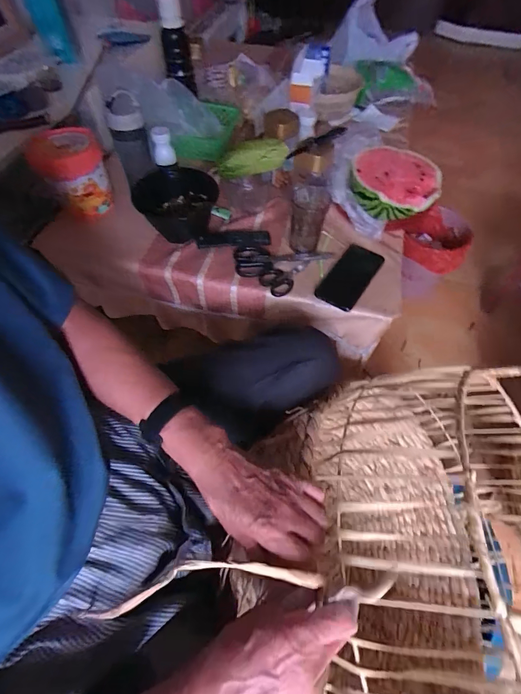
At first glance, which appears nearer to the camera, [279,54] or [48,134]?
[48,134]

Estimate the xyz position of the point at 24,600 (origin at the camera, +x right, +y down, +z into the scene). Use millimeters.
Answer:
(-195, 209, 286)

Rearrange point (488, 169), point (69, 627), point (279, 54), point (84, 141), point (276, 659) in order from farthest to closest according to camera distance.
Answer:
1. point (488, 169)
2. point (279, 54)
3. point (84, 141)
4. point (69, 627)
5. point (276, 659)

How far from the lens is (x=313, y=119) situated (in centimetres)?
79.0

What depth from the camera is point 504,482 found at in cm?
66.3

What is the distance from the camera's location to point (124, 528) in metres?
0.361

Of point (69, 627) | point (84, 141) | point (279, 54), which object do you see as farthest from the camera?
point (279, 54)

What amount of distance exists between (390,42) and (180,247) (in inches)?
36.30

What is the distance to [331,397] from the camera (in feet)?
1.690

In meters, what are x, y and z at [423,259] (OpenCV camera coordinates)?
(0.486, -0.261, 1.031)

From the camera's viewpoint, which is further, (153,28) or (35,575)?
(153,28)

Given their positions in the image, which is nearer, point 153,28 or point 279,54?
point 153,28

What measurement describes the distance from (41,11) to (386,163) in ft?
3.228

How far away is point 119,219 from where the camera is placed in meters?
0.728

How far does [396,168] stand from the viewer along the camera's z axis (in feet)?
2.263

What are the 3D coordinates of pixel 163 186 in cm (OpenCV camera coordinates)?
(-20.7, -34.3, 74.0)

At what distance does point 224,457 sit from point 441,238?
1060 mm

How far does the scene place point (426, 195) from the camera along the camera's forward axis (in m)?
0.662

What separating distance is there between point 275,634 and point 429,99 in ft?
4.213

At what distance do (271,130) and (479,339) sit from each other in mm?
924

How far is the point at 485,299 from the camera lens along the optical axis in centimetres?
118.8

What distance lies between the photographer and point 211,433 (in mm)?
388

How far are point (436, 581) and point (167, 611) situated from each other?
1.905ft
